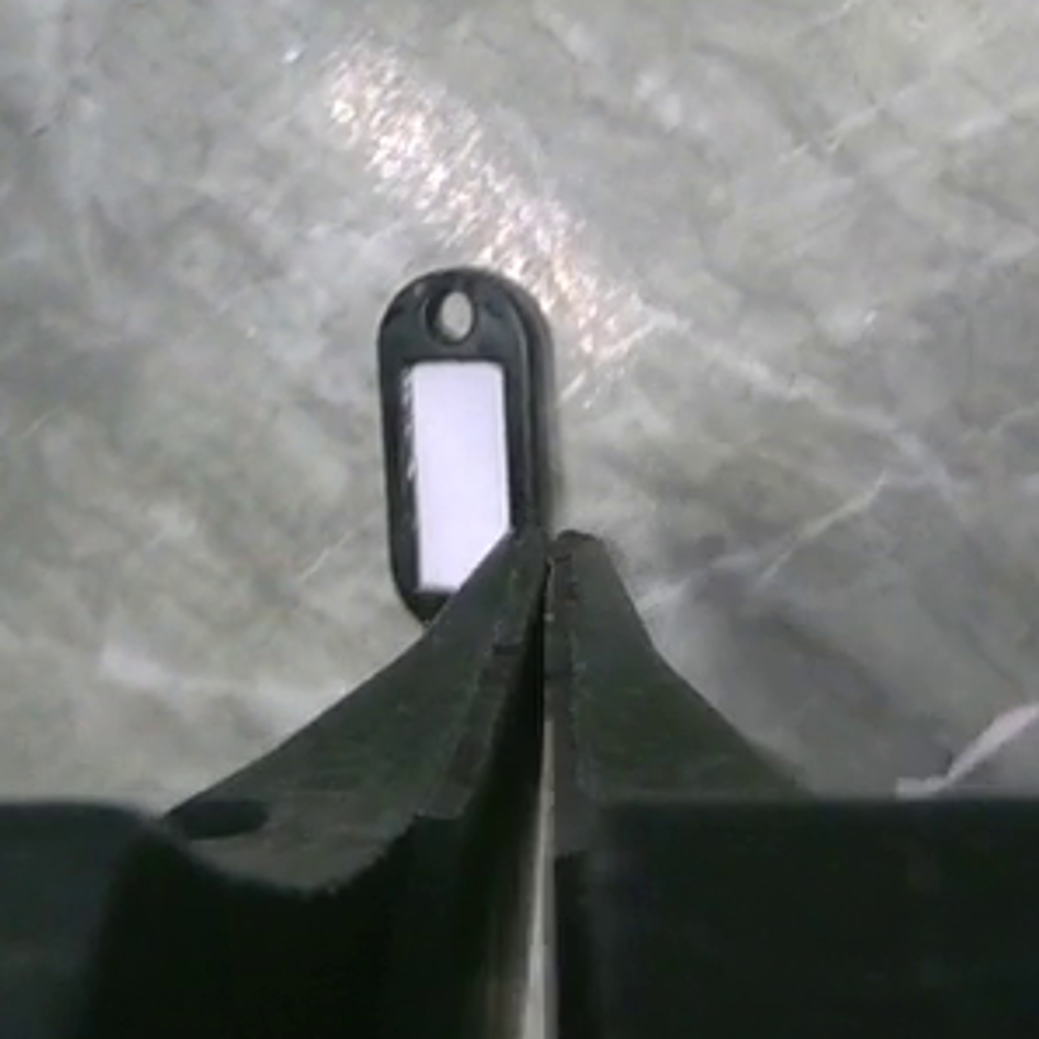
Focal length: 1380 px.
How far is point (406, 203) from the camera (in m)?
0.18
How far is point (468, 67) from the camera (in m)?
0.17
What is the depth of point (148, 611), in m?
0.20
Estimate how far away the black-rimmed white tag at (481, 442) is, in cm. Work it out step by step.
Actual size ≈ 2.2 cm
Endpoints: (383, 445), (547, 441)
Size in the image = √((547 - 383)² + (445 - 441)²) = 164 px
Distance = focal length · actual size / size in the image = 1380 · 2.2 / 164 = 18.5 cm
